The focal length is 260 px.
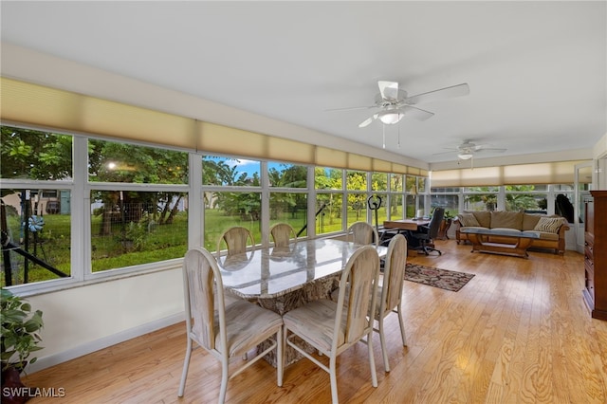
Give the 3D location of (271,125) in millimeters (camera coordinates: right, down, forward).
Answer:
(-437, -1049, 3553)

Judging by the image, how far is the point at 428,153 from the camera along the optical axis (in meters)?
6.14

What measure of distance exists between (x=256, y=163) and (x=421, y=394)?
9.82ft

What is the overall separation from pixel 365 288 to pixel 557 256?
6.15 meters

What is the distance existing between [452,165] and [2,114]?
8581mm

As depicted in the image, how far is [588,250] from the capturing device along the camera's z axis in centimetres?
304

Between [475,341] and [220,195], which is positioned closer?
[475,341]

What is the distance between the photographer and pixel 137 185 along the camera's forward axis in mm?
2539

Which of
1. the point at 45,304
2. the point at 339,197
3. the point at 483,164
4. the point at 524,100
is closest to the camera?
the point at 45,304

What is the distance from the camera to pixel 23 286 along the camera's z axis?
6.47ft

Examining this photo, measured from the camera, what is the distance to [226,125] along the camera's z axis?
3.05m

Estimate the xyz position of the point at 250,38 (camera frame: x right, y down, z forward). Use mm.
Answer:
(-356, -1106, 1747)

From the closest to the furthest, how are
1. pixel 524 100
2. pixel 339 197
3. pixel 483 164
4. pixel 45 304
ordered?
1. pixel 45 304
2. pixel 524 100
3. pixel 339 197
4. pixel 483 164

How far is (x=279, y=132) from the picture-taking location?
12.0ft

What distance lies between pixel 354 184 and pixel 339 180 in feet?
1.62

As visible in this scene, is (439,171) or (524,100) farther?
(439,171)

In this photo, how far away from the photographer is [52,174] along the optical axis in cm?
210

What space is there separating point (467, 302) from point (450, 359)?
1.38 metres

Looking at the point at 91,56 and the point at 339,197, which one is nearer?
the point at 91,56

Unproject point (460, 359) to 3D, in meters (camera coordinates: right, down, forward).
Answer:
(1.25, 1.25, 2.05)

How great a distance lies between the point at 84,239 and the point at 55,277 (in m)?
0.35

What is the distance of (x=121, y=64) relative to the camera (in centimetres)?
212

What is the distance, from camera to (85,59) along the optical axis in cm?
203
